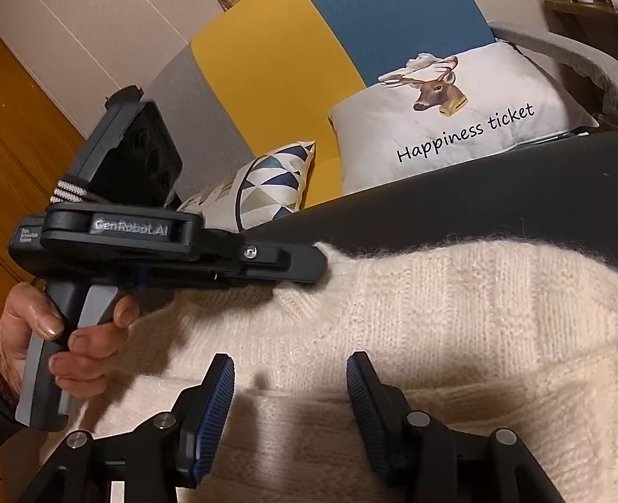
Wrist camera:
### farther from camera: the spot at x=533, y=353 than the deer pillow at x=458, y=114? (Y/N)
N.

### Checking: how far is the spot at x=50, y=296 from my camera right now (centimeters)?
Around 13.0 centimeters.

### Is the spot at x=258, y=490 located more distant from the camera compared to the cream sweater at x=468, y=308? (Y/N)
N.

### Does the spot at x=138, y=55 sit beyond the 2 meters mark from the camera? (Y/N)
N.

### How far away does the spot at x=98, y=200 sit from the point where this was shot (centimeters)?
Around 13.7 centimeters.

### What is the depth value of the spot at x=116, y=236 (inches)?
Around 4.0 inches.

